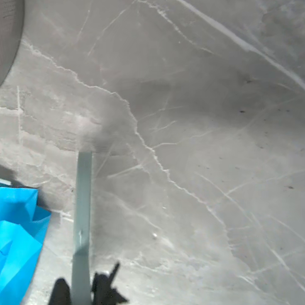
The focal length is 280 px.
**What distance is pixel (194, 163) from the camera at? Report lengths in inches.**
9.3 in

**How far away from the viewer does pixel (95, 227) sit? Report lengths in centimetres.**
23.3 cm

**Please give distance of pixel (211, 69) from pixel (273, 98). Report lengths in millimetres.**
49 mm

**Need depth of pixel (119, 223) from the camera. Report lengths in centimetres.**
23.3 cm

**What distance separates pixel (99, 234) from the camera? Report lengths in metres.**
0.233 m

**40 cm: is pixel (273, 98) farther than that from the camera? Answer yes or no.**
no

